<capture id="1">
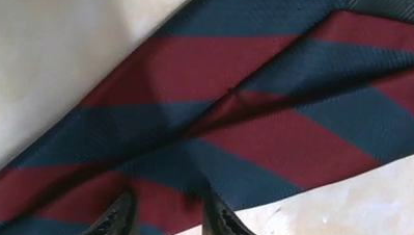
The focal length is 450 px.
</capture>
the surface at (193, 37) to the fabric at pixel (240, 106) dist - 28 mm.
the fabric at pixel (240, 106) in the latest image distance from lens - 149 mm.
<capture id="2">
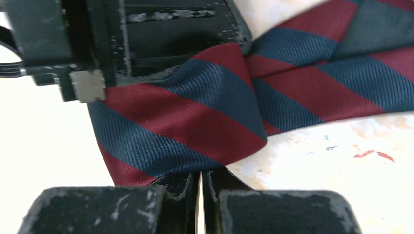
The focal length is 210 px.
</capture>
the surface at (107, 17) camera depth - 63 mm.
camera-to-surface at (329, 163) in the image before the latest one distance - 164 mm.
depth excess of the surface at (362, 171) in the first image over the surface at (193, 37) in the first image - 34 mm.
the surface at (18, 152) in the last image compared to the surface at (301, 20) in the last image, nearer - The surface at (301, 20) in the last image.
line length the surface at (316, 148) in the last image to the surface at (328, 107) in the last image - 29 mm.
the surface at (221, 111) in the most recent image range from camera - 94 mm.
